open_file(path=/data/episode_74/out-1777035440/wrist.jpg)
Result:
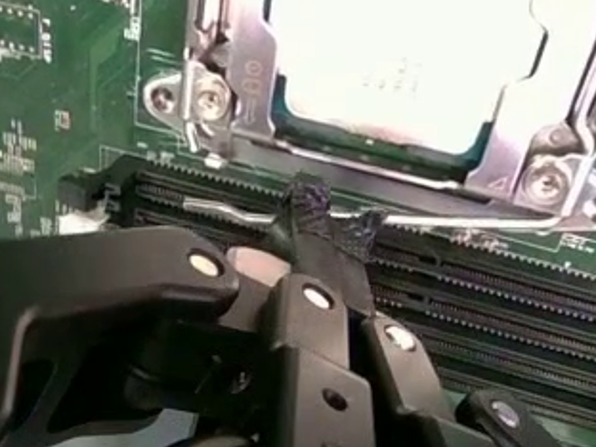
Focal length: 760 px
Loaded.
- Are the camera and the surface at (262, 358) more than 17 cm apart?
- nope
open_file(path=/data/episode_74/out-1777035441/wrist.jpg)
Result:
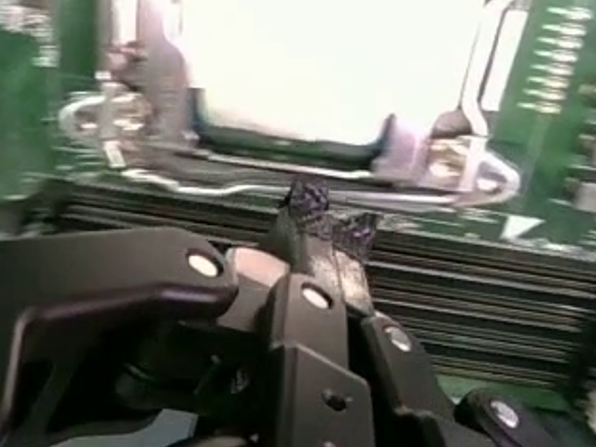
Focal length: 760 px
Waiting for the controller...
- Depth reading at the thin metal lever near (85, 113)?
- 17.3 cm
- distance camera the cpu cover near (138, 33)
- 15.8 cm
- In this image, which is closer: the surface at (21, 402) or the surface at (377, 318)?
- the surface at (21, 402)
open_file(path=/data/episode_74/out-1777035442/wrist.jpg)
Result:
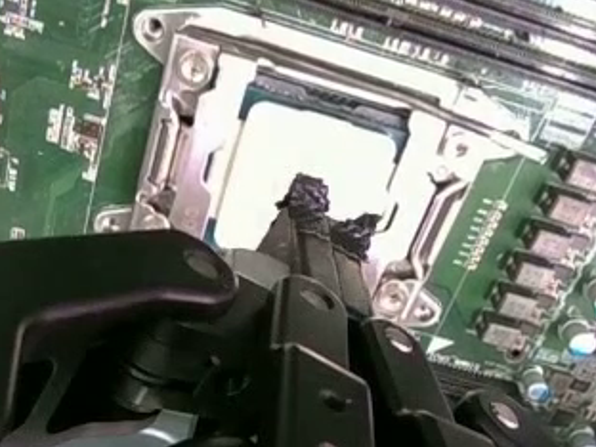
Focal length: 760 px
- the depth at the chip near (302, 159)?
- 19.5 cm
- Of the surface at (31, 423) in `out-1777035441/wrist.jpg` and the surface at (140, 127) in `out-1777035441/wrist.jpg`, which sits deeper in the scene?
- the surface at (140, 127) in `out-1777035441/wrist.jpg`
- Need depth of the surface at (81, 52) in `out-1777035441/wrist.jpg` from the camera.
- 16.7 cm
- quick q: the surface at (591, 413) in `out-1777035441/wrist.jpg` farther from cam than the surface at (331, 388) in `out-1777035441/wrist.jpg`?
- yep
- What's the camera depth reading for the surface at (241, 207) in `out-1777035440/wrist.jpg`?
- 17.6 cm
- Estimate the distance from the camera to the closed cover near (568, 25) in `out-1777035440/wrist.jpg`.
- 13.7 cm
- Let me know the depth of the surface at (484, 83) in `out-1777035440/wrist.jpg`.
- 14.4 cm
